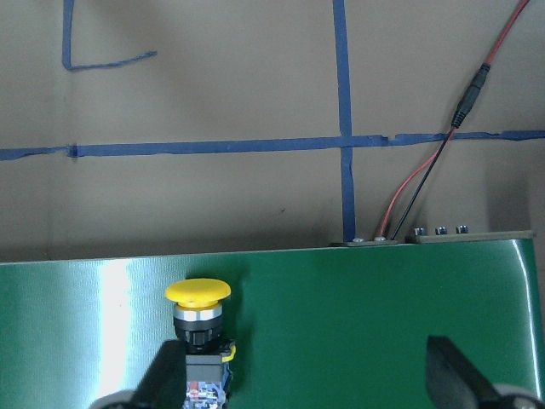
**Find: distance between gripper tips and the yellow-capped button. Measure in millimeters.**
About 99mm

